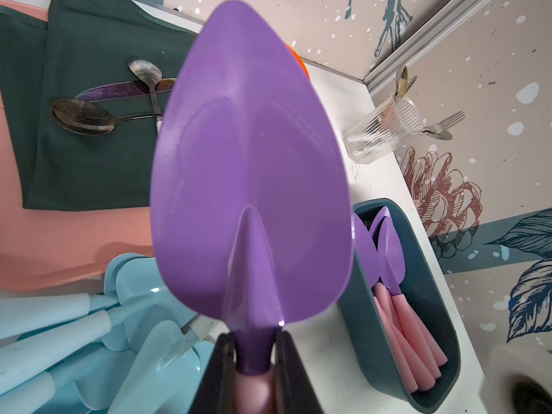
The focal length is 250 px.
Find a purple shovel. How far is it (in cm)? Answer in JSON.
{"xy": [242, 157], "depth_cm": 8.0}
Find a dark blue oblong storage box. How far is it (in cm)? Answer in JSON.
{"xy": [364, 324], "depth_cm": 30.9}
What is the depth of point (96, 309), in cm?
18.9
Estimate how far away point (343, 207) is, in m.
0.079
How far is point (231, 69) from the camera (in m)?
0.074
